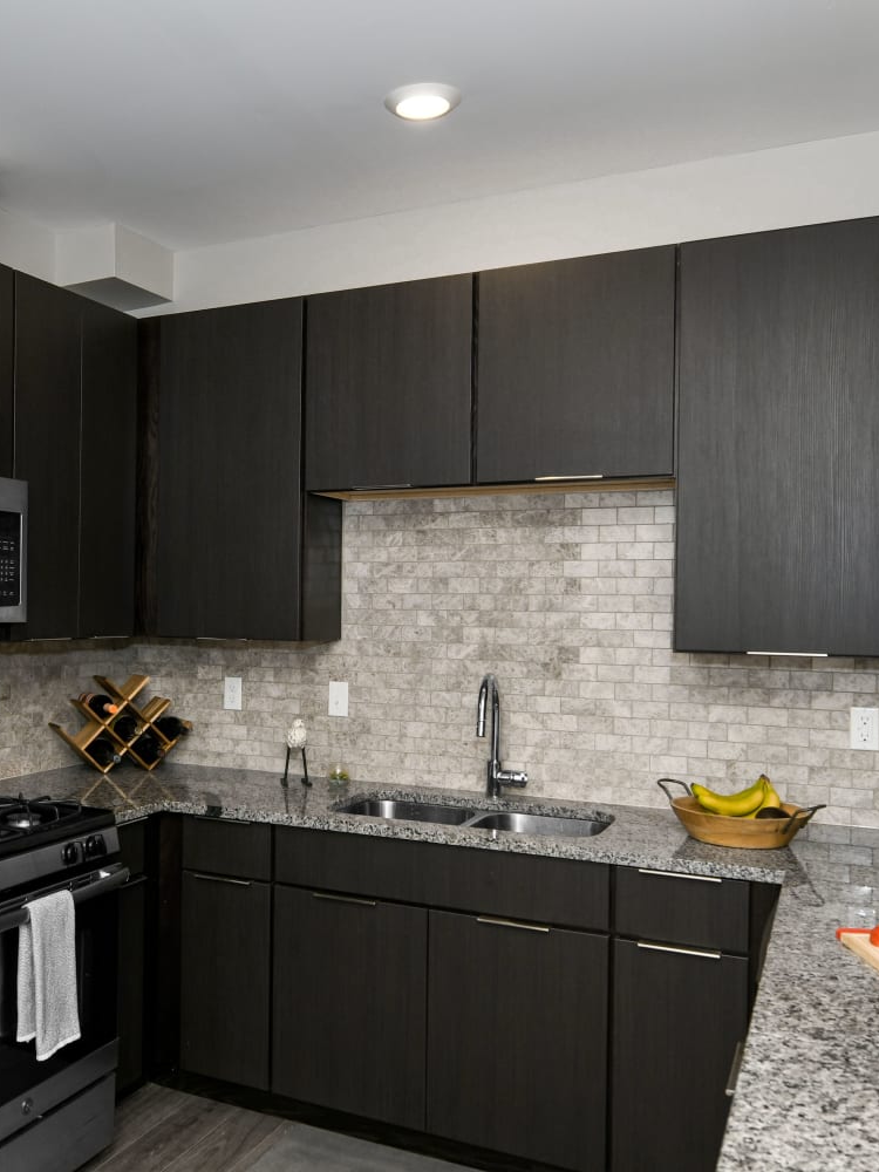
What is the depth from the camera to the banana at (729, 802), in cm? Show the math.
Edge pixels: (696, 801), (776, 792)
Physical span across the view ~ 20.2 cm
Apparent span = sqrt((776 - 696)**2 + (801 - 792)**2) = 81 px
Focal length ~ 1060 px
Distance = focal length * physical span / apparent span = 1060 * 20.2 / 81 = 264.3 cm
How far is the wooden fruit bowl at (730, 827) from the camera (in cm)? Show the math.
Edge pixels: (673, 812), (824, 807)
Physical span across the view ~ 36.7 cm
Apparent span = sqrt((824 - 673)**2 + (812 - 807)**2) = 151 px
Distance = focal length * physical span / apparent span = 1060 * 36.7 / 151 = 257.6 cm
